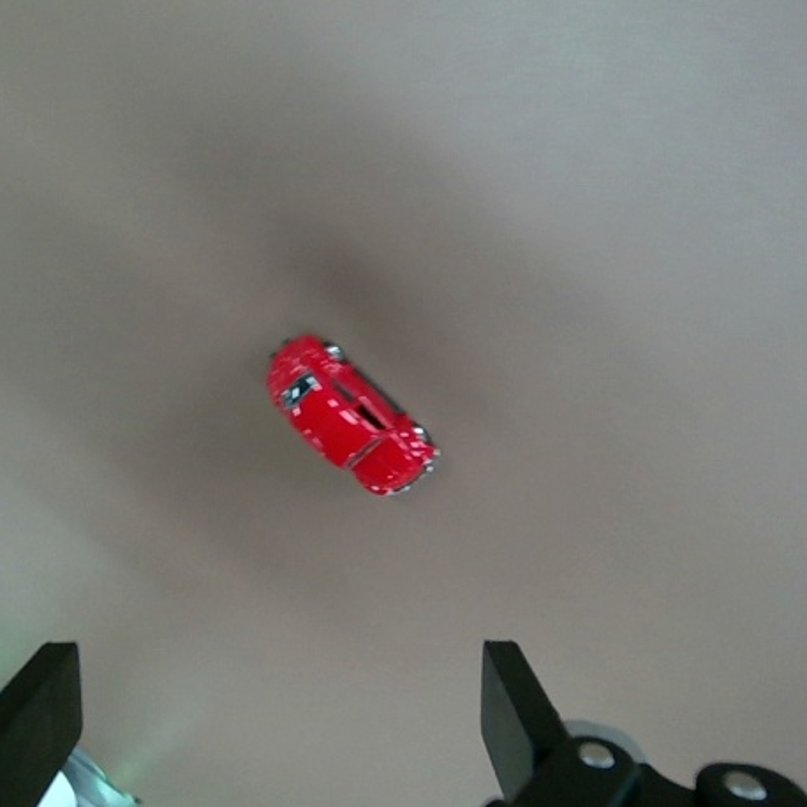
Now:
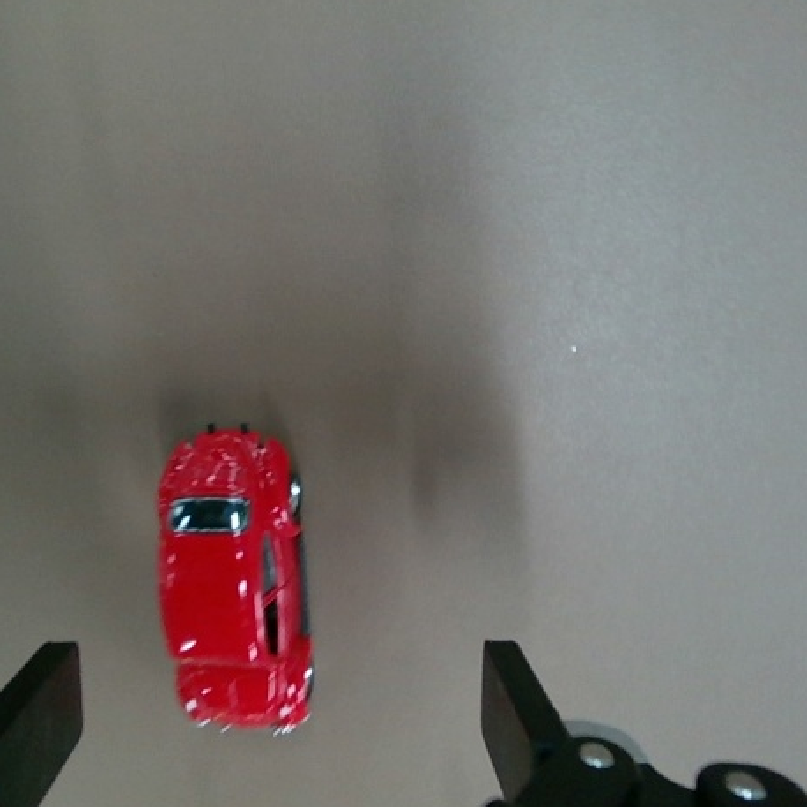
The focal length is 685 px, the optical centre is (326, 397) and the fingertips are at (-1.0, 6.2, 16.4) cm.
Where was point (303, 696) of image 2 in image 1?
[425, 443]
